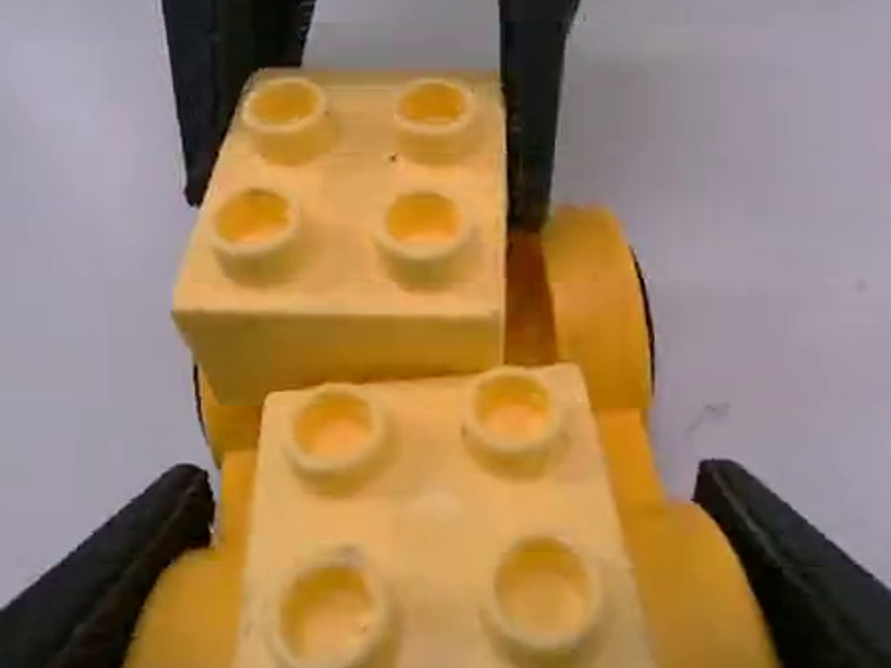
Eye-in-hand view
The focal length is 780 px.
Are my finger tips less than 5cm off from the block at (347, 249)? Yes.
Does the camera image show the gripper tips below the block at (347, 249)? Yes.
